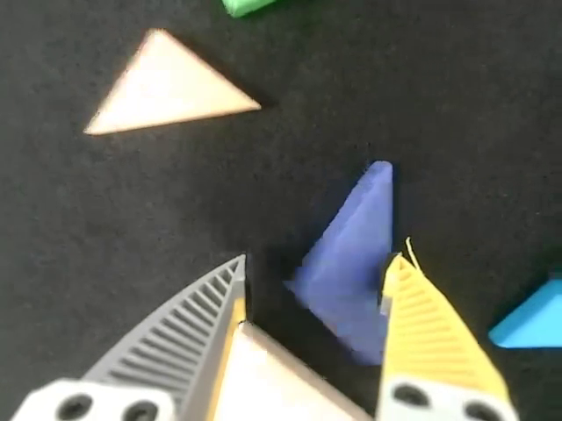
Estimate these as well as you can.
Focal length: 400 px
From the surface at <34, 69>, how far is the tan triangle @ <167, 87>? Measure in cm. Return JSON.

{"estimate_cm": 3.7}

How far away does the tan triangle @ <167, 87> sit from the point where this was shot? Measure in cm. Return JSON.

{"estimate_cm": 10.7}

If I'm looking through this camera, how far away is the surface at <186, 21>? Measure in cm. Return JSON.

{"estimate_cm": 10.5}

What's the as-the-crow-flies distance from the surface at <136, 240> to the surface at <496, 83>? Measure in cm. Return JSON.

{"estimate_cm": 10.6}

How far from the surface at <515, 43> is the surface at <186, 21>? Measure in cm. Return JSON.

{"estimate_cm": 8.4}

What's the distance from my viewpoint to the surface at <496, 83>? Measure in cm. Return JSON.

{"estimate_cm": 10.4}

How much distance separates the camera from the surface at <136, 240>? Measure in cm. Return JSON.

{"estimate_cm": 11.6}

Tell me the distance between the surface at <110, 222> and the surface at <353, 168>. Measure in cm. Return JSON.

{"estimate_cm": 7.1}

